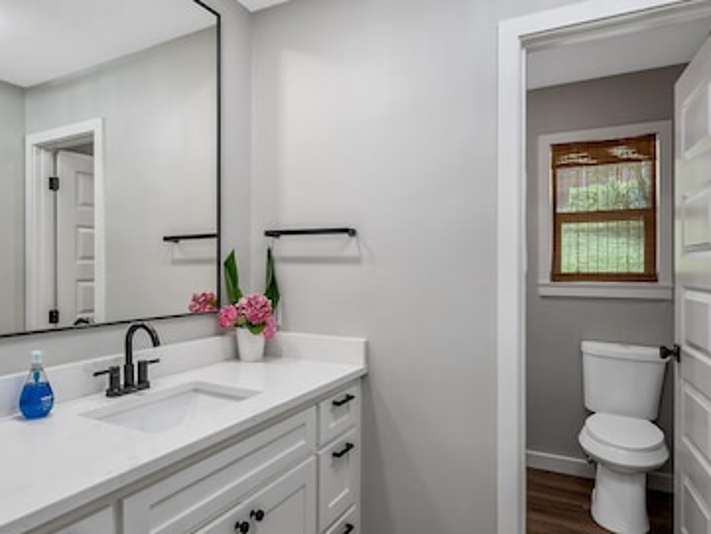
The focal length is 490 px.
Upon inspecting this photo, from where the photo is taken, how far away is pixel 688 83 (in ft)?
6.55

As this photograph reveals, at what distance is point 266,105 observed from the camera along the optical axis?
2185 mm

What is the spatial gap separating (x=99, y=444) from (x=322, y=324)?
3.55 ft

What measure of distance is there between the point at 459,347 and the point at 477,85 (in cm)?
94

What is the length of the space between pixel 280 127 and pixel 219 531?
5.20ft

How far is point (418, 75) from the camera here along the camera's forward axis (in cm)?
188

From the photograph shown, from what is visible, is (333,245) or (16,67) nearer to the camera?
(16,67)

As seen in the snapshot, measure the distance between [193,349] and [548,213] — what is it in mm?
2323

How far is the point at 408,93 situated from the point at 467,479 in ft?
4.74

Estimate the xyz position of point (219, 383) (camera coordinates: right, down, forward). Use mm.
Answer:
(-473, 397, 1667)

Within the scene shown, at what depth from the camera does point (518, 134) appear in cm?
172

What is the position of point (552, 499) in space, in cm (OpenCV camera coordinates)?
(106, 127, 277)

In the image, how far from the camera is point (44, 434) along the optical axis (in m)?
1.15

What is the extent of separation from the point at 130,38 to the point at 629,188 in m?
2.76

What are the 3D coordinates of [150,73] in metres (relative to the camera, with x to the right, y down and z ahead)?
(-0.75, -0.71, 1.75)

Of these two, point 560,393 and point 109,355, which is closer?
point 109,355

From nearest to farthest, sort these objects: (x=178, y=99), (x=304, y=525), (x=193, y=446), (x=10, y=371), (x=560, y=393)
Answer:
(x=193, y=446)
(x=10, y=371)
(x=304, y=525)
(x=178, y=99)
(x=560, y=393)

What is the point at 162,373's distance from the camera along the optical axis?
1.75 metres

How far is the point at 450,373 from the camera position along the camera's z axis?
1.83 meters

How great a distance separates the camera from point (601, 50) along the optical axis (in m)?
2.60

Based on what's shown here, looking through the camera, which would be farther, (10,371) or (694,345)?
(694,345)

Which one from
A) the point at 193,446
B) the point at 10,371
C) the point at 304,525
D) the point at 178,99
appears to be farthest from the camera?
the point at 178,99

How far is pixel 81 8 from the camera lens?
59.5 inches
